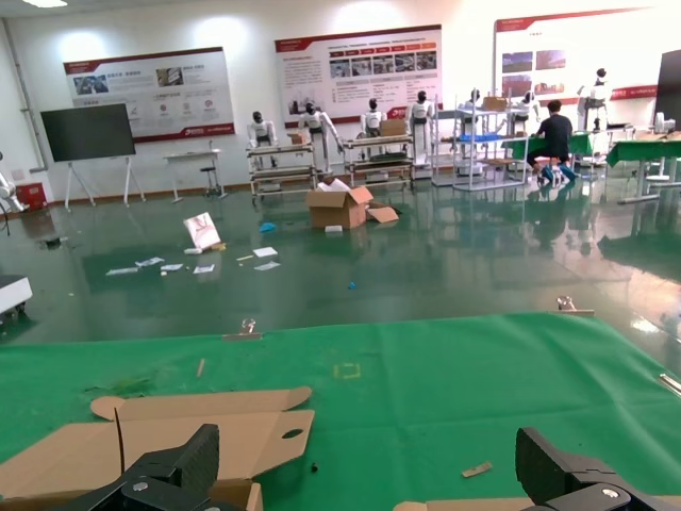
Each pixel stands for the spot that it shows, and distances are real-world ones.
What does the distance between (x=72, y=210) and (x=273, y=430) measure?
25.614ft

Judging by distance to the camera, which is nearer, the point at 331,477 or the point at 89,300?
the point at 331,477

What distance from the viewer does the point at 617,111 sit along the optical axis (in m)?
6.38

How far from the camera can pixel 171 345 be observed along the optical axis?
751mm

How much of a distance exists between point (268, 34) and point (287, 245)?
4.27 meters

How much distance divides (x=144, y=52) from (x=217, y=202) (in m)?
2.67

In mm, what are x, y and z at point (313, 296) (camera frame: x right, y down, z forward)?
(-209, 272, 2965)

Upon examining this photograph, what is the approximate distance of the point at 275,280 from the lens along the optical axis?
327.8 centimetres

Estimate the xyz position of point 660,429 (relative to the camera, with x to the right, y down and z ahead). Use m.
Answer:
(0.355, 0.192, 0.461)

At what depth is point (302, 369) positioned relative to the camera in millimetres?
641

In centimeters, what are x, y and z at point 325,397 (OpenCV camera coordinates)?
(-2.4, 19.1, 57.1)

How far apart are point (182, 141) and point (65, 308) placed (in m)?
4.58

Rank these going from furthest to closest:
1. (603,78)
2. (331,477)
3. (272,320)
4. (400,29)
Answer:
(400,29) → (603,78) → (272,320) → (331,477)

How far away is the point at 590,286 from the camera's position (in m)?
2.85

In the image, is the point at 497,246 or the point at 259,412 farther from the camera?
the point at 497,246

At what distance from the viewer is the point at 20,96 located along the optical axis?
6357mm

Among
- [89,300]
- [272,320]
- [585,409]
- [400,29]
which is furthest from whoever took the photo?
[400,29]

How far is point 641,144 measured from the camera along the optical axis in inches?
153.88

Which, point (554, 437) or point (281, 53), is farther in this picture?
point (281, 53)

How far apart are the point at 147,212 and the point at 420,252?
4.43m

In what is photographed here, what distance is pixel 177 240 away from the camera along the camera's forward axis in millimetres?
4638

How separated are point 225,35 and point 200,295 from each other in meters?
5.24

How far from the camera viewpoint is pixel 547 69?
20.639 feet
